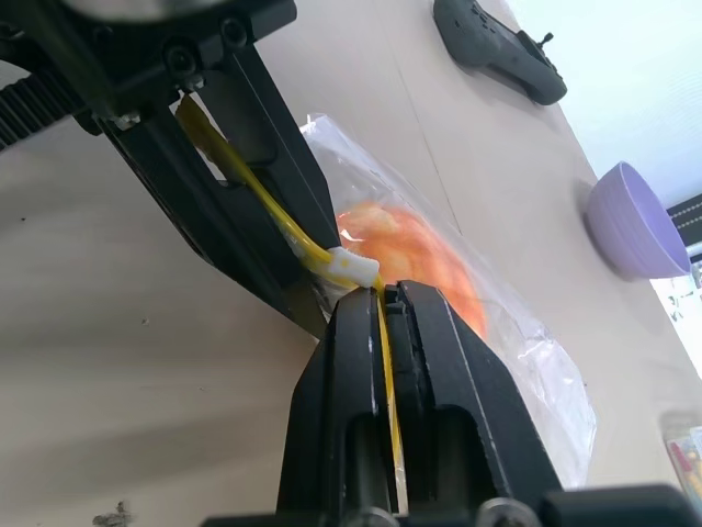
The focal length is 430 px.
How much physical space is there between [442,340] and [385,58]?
0.827 ft

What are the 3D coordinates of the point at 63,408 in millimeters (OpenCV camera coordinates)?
(-62, 32, 94)

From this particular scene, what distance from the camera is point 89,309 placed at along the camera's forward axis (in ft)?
0.347

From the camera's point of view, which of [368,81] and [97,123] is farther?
[368,81]

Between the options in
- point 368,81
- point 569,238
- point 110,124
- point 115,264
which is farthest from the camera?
point 569,238

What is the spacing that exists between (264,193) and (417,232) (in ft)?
0.208

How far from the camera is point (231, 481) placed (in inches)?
4.37

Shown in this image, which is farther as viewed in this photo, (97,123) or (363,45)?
(363,45)

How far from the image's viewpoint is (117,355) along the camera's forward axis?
106mm

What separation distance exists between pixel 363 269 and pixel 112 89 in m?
0.063

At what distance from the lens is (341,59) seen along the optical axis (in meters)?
0.238

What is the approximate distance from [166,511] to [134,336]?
4.2 centimetres

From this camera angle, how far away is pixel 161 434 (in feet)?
0.345

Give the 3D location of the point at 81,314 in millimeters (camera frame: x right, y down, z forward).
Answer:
(-64, 13, 104)

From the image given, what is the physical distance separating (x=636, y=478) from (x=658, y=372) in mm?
147

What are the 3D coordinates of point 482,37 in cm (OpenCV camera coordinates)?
(11.3, -18.8, 35.9)

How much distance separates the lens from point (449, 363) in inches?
2.62

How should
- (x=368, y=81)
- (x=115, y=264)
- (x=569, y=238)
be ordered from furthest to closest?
(x=569, y=238) → (x=368, y=81) → (x=115, y=264)

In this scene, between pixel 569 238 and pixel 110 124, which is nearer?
pixel 110 124

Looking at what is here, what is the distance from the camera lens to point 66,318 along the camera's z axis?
4.01 inches

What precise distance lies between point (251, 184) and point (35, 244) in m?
0.054

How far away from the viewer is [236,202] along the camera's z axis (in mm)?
101

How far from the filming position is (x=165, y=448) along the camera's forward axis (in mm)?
104
